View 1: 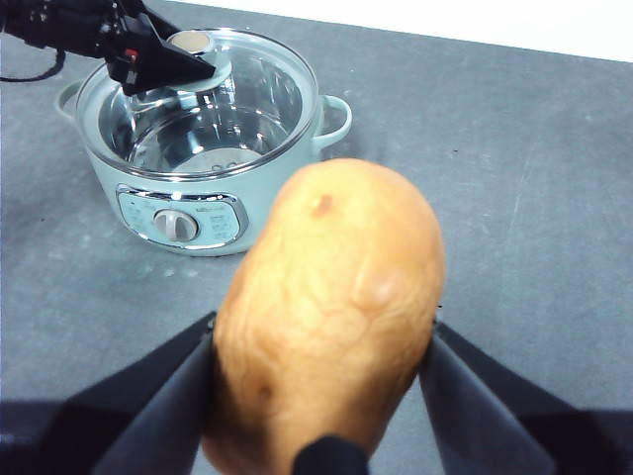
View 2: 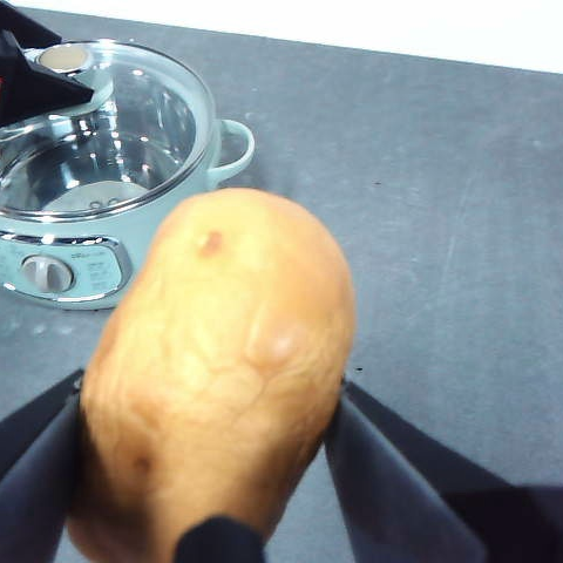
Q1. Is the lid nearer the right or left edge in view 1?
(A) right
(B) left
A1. B

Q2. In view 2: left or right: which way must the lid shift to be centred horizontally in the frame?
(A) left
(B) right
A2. B

